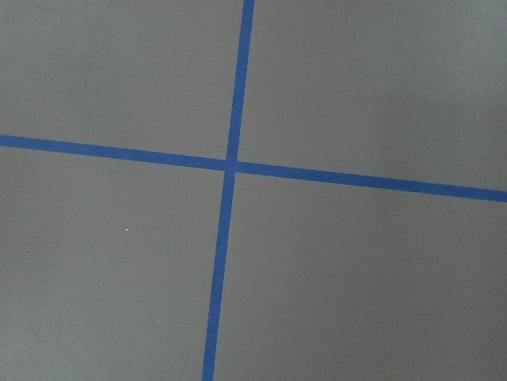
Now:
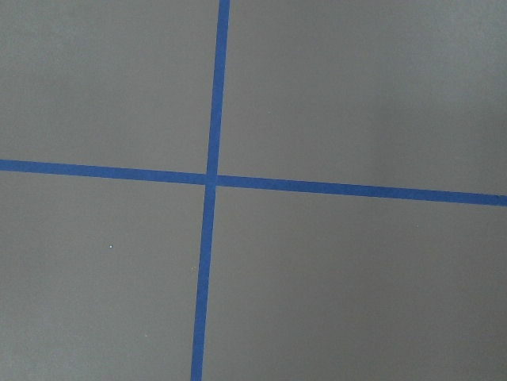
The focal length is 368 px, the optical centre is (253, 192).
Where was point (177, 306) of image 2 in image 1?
[191, 293]
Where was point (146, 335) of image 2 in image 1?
[159, 321]
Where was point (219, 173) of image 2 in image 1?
[239, 159]
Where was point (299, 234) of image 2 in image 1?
[319, 225]
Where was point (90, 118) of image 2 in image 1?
[110, 98]
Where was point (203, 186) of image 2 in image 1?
[222, 173]
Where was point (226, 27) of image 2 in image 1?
[252, 10]
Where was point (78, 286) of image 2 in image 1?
[92, 268]
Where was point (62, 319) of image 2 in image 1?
[74, 301]
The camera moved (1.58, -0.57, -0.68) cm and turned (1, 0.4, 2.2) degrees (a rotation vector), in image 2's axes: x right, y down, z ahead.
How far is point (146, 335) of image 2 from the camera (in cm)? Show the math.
In image 1: (159, 321)
Lens distortion: small
With the camera's turn undone = (159, 321) rotated by (-1, -0.4, -2.2) degrees = (161, 332)
Parallax in x = 161 - 146 = 15 px
Pixels from centre = 161 - 253 = -92 px
Depth = (focal length * move right - pixels from centre * move ahead) / parallax = (368 * 1.58 - (-92) * (-0.68)) / 15 = (581.44 - 62.56) / 15 = 518.88 / 15 = 34.6 cm
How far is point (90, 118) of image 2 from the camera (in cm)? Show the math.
In image 1: (110, 98)
Lens distortion: small
With the camera's turn undone = (110, 98) rotated by (-1, -0.4, -2.2) degrees = (104, 110)
Parallax in x = 104 - 90 = 14 px
Pixels from centre = 104 - 253 = -149 px
Depth = (focal length * move right - pixels from centre * move ahead) / parallax = (368 * 1.58 - (-149) * (-0.68)) / 14 = (581.44 - 101.32) / 14 = 480.12 / 14 = 34.3 cm
